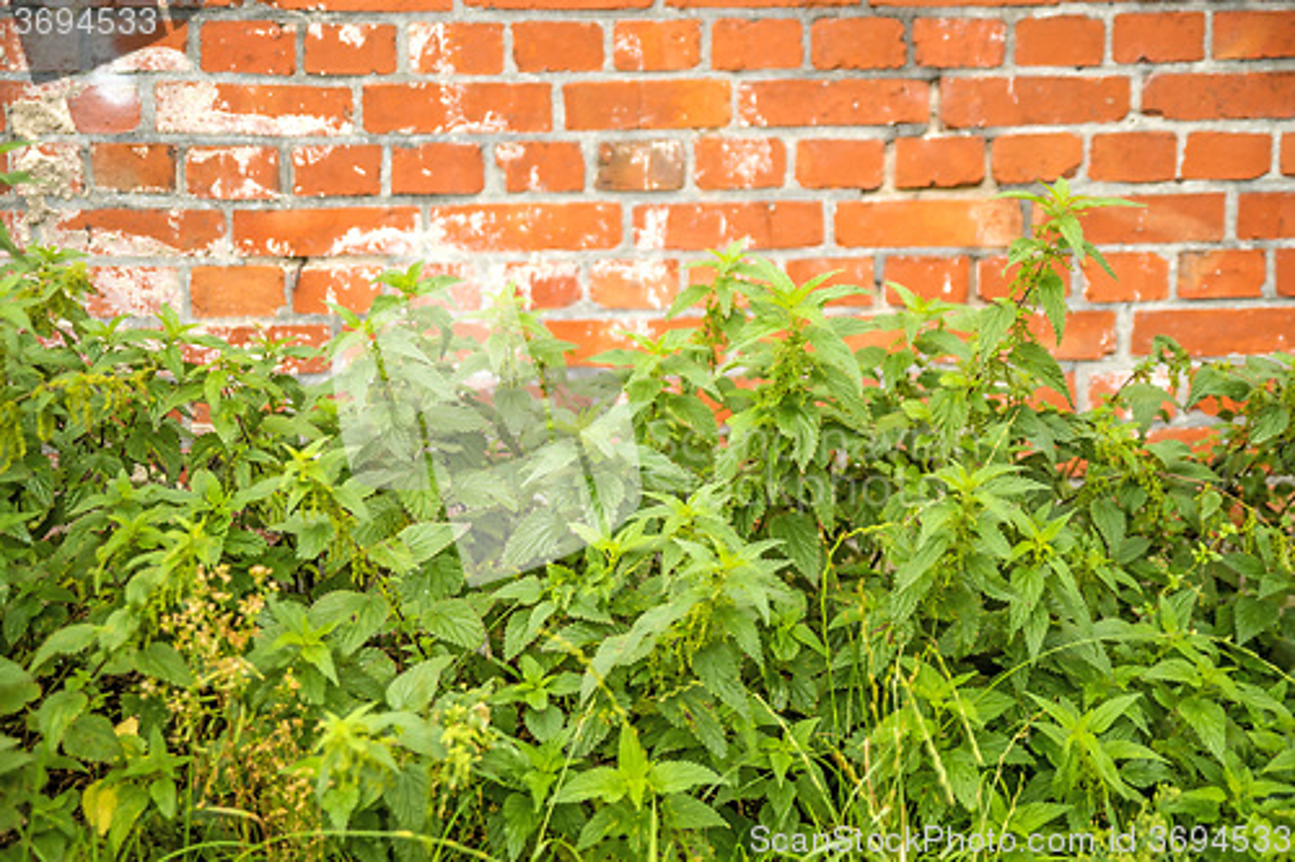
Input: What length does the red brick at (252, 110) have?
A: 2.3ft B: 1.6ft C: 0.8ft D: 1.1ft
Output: C: 0.8ft
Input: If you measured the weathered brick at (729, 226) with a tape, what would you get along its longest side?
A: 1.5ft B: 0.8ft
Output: B: 0.8ft
